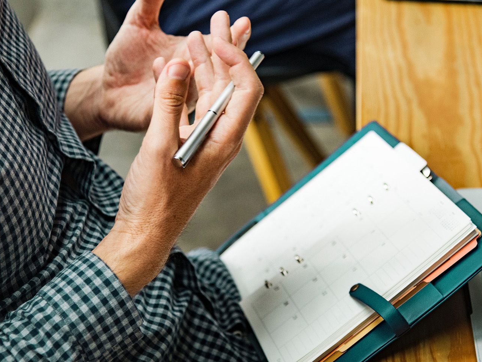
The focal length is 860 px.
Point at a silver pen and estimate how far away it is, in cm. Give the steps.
Position in the image: (209, 119)
Edge pixels: (176, 164), (258, 51)
Span in the image = sqrt((258 - 176)^2 + (164 - 51)^2) = 140 px
Physical span: about 13.0 cm
Distance = focal length * physical span / span in the image = 860 * 13.0 / 140 = 79.9 cm
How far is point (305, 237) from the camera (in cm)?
88.1
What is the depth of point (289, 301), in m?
0.85
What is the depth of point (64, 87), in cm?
105.0
